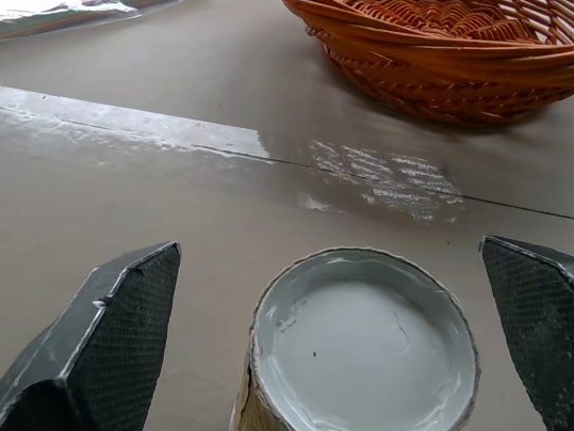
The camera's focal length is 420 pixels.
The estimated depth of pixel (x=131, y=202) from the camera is 0.21 m.
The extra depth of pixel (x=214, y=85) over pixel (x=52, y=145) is 0.04 m.
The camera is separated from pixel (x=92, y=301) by 0.07 m.
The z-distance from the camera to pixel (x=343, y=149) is 0.24 m.
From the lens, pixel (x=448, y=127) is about 0.25 m away.
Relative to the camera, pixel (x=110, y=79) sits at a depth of 0.27 m.
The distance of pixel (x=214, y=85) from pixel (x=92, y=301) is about 0.23 m.
